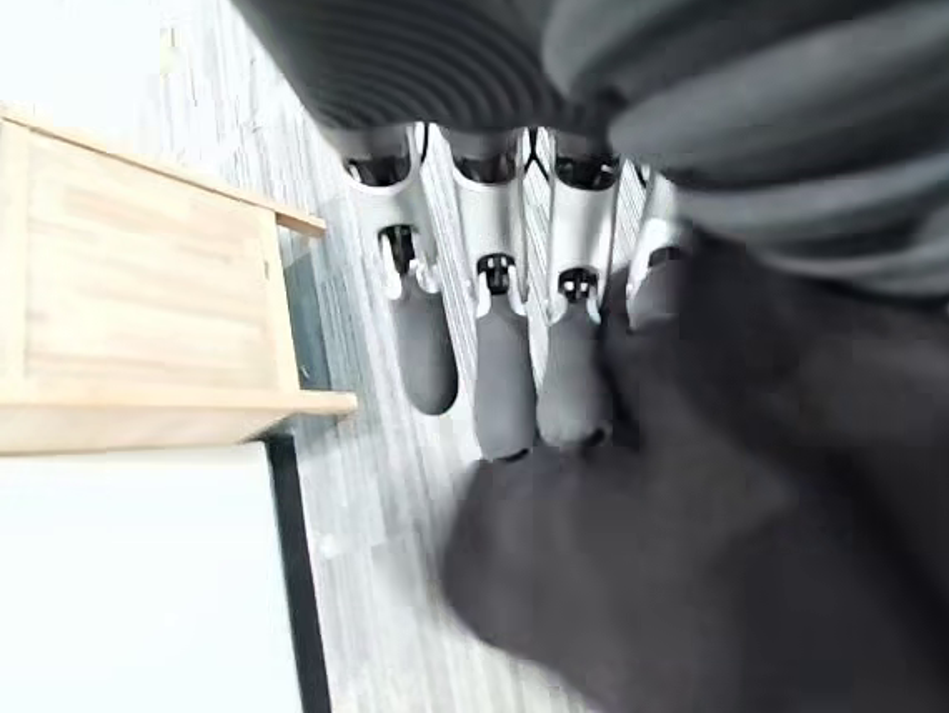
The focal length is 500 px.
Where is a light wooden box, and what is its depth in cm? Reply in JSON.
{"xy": [145, 330], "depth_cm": 65.7}
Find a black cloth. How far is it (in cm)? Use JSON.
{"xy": [816, 520], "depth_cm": 8.7}
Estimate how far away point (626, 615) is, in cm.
9.4
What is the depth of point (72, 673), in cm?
64.8
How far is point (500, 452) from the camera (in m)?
0.12
